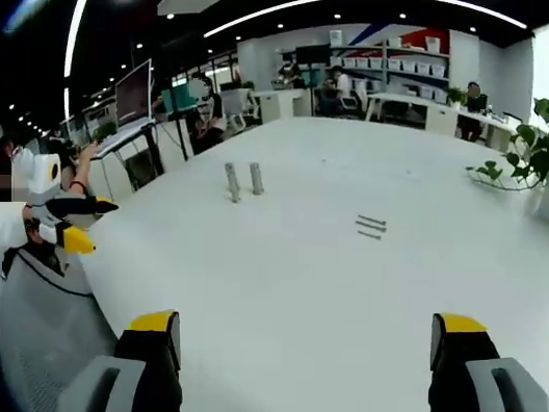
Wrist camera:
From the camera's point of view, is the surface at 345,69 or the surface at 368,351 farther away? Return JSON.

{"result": "surface at 345,69"}

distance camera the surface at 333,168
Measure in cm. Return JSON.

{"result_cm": 52.9}

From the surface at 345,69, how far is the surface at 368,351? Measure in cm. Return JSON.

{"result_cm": 558.0}

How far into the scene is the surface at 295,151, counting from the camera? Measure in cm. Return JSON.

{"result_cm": 65.8}

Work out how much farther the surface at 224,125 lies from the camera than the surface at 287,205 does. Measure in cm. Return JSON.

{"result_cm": 217.2}

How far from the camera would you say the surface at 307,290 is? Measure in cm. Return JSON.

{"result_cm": 24.7}

